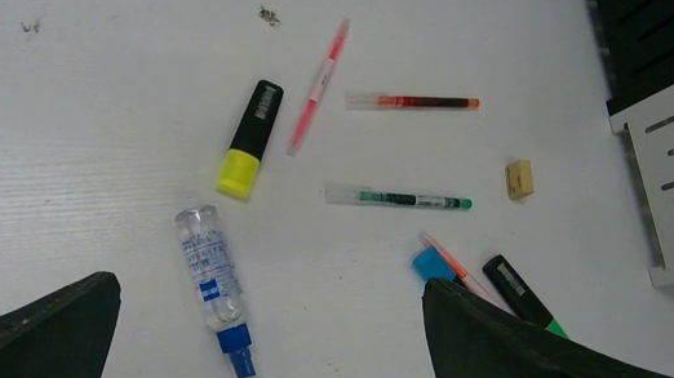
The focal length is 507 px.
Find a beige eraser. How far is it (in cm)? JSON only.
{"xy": [520, 180], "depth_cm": 46.9}
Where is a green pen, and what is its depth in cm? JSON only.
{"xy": [398, 197], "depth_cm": 43.9}
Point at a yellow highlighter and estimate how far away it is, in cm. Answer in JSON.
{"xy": [249, 139], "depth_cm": 40.5}
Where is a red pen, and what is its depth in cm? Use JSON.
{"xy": [411, 103], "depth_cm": 47.2}
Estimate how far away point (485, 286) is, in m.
0.450
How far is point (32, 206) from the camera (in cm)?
35.9
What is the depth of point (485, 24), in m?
0.532
